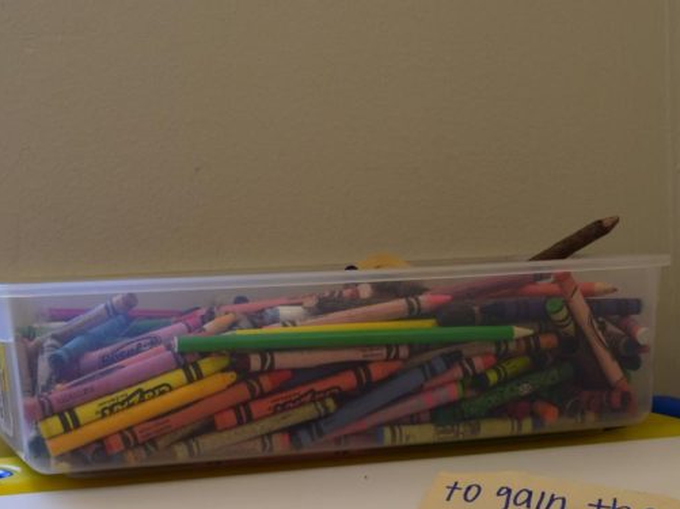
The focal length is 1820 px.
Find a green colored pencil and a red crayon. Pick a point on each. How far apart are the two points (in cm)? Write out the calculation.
Green colored pencil: pixel (346, 337), depth ≈ 84.3 cm
Red crayon: pixel (306, 394), depth ≈ 84.5 cm
Difference across the image ≈ 3.2 cm
Depth difference = 84.5 − 84.3 = 0.2 cm
Total distance = √(difference across the image² + depth difference²) = √(3.2² + 0.2²) = 3.2 cm
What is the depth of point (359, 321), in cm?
85.2
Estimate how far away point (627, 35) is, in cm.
103.7
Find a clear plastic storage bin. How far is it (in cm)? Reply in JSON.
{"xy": [312, 360], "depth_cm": 84.3}
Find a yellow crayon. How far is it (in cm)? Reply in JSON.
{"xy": [140, 413], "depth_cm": 82.7}
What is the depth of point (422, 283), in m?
0.863
